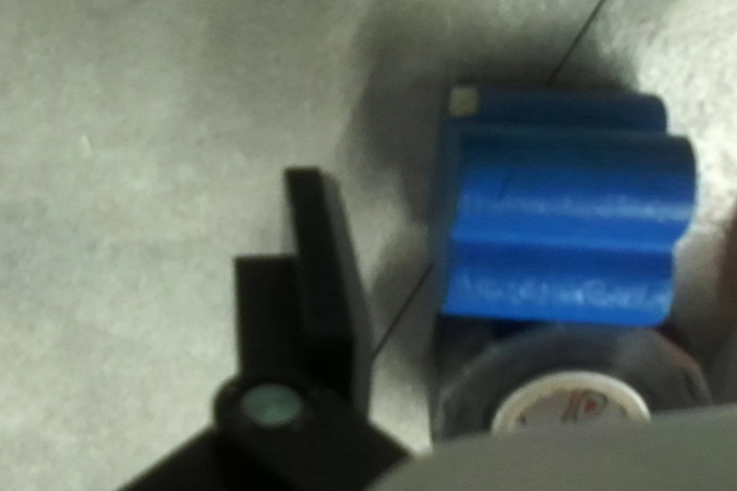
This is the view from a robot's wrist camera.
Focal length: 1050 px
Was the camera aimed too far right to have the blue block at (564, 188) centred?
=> no
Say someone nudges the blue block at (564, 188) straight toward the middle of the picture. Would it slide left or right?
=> left
